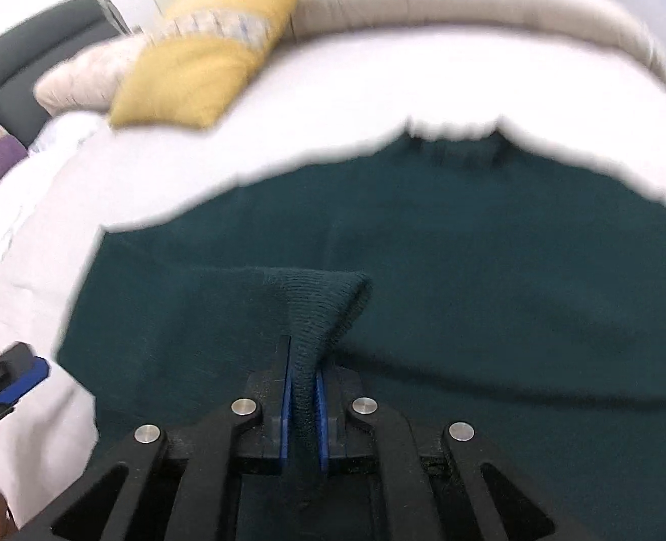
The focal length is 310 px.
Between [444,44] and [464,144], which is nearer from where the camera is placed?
[464,144]

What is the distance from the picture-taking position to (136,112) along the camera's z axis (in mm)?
554

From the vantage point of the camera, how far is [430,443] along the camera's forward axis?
0.071 meters

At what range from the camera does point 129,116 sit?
1.873ft

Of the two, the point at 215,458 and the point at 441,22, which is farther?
the point at 441,22

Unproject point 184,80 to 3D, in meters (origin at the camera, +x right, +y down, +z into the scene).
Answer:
(-0.283, -0.378, 0.484)

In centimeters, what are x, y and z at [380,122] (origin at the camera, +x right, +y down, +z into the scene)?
(6.0, -17.8, 34.6)

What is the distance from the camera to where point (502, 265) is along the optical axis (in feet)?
0.614

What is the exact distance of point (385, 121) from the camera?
34.5 centimetres

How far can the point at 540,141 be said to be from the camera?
265mm

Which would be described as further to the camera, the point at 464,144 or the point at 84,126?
the point at 84,126

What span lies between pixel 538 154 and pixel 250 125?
38.4 centimetres

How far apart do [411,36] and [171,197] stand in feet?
1.822

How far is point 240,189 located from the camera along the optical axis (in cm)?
28.4

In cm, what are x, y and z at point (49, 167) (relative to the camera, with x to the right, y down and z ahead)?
(-89.2, -33.6, 65.3)

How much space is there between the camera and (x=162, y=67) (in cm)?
49.8

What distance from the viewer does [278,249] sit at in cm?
22.9

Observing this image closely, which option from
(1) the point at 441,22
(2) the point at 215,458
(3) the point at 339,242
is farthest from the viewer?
(1) the point at 441,22

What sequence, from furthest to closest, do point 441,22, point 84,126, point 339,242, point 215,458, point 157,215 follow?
point 84,126, point 441,22, point 157,215, point 339,242, point 215,458

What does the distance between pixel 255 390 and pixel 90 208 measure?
0.563 metres

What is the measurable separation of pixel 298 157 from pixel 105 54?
3.639 feet

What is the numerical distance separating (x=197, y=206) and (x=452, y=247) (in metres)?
0.231

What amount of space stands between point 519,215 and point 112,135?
0.918 meters
